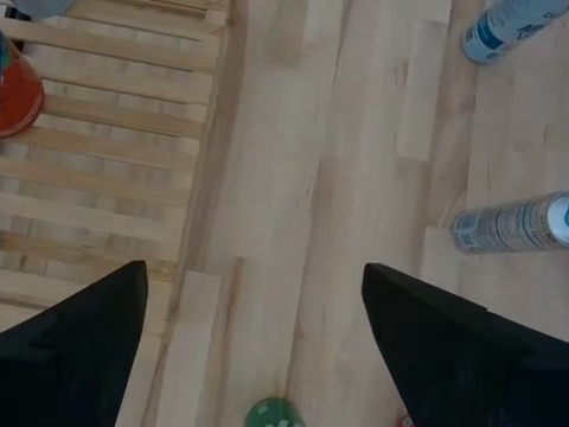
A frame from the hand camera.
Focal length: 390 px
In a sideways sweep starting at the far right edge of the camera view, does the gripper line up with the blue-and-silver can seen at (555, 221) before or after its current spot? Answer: before
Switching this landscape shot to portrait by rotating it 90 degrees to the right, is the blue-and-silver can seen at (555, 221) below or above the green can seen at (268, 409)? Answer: below
